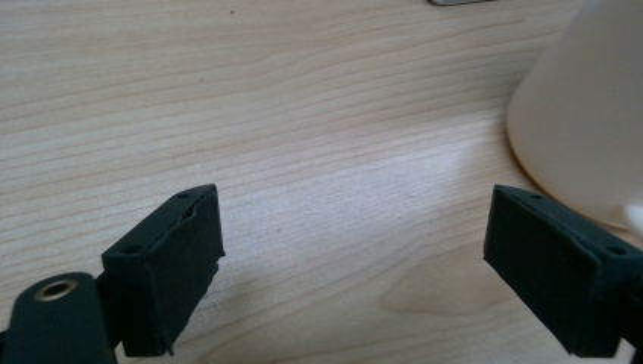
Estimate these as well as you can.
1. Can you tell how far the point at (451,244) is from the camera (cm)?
12.3 cm
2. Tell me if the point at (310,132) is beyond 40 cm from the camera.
no
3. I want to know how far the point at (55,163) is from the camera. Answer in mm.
131 mm
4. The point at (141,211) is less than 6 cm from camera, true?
no
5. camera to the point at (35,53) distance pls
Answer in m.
0.161 m
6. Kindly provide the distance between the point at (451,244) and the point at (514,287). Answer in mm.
41 mm
